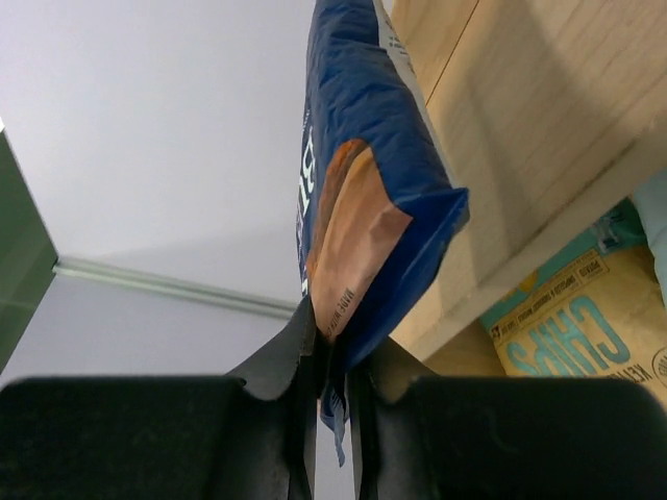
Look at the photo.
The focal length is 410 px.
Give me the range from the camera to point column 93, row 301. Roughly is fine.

approx. 32 inches

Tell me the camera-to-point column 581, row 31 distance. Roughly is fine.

approx. 6 inches

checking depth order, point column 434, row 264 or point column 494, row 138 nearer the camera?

point column 434, row 264

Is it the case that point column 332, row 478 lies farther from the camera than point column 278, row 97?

yes

